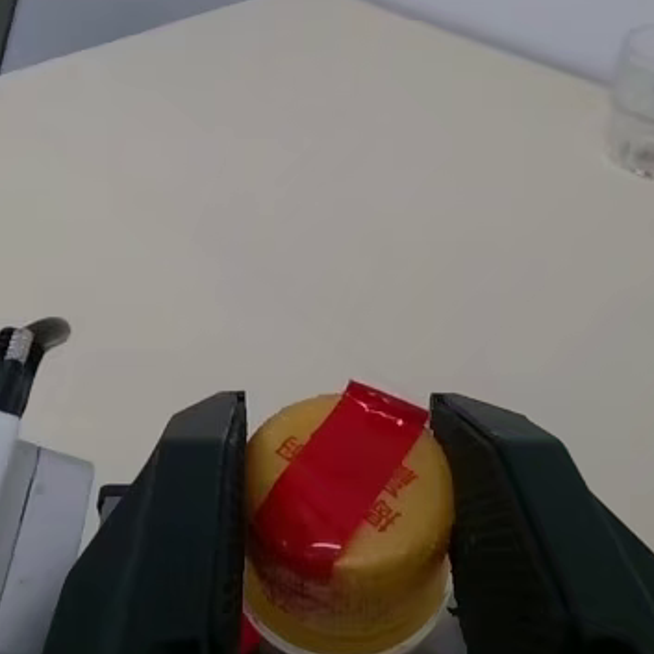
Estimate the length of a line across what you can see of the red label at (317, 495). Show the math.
True size ≈ 2.5 cm
Endpoints: (267, 555), (399, 399)
Size in the image = √((399 − 267)² + (555 − 399)²) = 204 px
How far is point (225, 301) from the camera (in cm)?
41.1
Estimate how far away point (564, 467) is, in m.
0.074
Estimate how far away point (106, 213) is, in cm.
47.6
